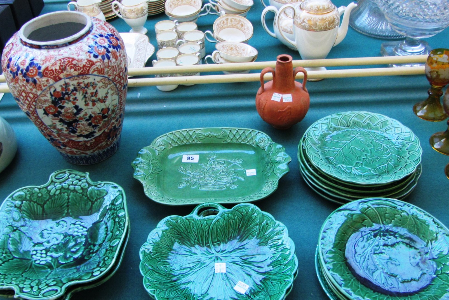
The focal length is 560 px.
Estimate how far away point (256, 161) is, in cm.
98.8
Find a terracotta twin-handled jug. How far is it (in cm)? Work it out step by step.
Pixel: (282, 95)
Endpoints: (280, 129), (285, 54)
Span in pixels = √((285 - 280)² + (129 - 54)²) = 75 px
True span ≈ 13.5 cm
Depth = focal length · true span / span in pixels = 560 · 13.5 / 75 = 100.8 cm
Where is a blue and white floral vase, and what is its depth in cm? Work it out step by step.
Pixel: (70, 83)
Endpoints: (42, 16), (100, 159)
Span in pixels = √((100 - 42)² + (159 - 16)²) = 154 px
True span ≈ 24.8 cm
Depth = focal length · true span / span in pixels = 560 · 24.8 / 154 = 90.2 cm
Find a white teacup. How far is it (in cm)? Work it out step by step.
Pixel: (222, 60)
Endpoints: (206, 56), (250, 71)
Span in pixels = √((250 - 206)² + (71 - 56)²) = 46 px
True span ≈ 10.1 cm
Depth = focal length · true span / span in pixels = 560 · 10.1 / 46 = 123.0 cm
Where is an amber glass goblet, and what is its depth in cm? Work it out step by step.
Pixel: (437, 81)
Endpoints: (427, 120), (446, 49)
Span in pixels = √((446 - 427)² + (120 - 49)²) = 73 px
True span ≈ 12.8 cm
Depth = focal length · true span / span in pixels = 560 · 12.8 / 73 = 98.2 cm
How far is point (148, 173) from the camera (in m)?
0.95
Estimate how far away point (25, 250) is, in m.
0.86
